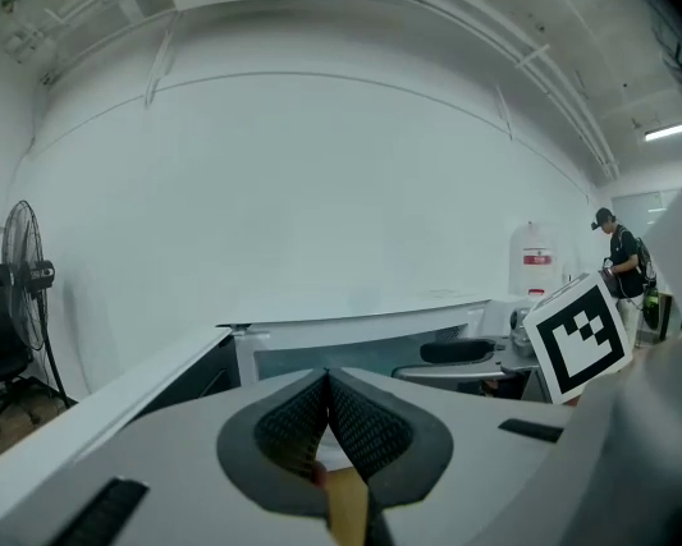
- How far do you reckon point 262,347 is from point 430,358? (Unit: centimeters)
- 19.8 cm
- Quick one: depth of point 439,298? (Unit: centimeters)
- 25.9 cm
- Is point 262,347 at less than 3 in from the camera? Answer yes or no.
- no
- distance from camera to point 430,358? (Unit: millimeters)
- 222 mm
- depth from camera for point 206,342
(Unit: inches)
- 4.4 in
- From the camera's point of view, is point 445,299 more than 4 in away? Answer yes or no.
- yes
